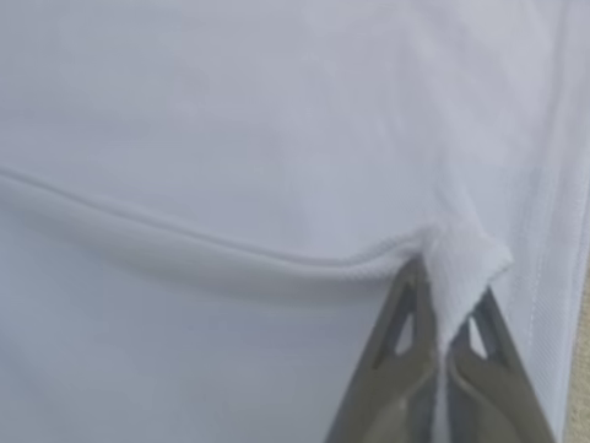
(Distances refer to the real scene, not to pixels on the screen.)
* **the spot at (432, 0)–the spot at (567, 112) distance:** 79mm
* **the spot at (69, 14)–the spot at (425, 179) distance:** 158mm
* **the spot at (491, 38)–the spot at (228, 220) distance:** 133mm
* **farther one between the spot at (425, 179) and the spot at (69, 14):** the spot at (69, 14)
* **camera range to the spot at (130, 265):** 186mm
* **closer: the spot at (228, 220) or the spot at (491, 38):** the spot at (228, 220)
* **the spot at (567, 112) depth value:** 213mm
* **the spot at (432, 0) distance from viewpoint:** 253mm
